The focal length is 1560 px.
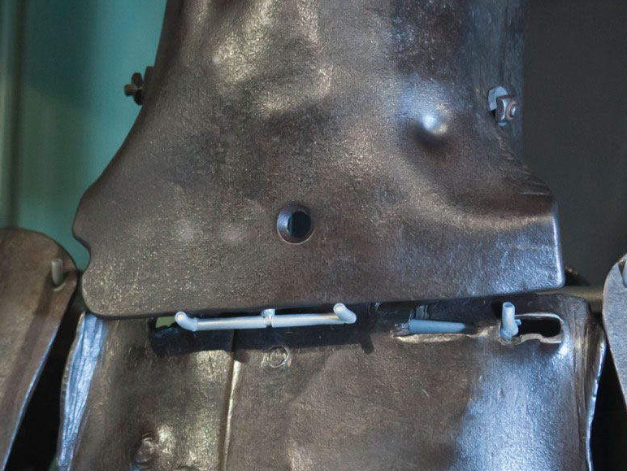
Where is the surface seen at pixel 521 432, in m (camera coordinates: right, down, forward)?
(0.17, 0.16, 1.29)

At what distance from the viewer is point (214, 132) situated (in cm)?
141

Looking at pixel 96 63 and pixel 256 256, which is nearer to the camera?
pixel 256 256

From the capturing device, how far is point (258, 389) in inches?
52.9

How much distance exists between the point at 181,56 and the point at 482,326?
383mm

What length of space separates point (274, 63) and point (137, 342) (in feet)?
0.93

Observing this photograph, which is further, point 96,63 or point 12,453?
point 96,63

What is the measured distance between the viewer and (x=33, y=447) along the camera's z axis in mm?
1513

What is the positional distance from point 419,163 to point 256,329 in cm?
20

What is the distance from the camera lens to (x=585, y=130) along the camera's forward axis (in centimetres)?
207

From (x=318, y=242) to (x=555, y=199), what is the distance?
0.20m

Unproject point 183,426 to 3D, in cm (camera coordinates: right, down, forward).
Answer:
(-11, 17, 136)

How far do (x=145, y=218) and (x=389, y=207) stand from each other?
0.74 feet

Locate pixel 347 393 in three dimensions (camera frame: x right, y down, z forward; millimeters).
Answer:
(28, 133, 1324)

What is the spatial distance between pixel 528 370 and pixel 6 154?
108cm

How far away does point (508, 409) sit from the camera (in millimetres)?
1292

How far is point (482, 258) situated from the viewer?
4.23ft

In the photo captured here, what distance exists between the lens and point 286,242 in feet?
4.44

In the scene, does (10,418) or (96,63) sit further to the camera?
(96,63)

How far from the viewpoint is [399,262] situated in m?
1.31

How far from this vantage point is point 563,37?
2099 millimetres
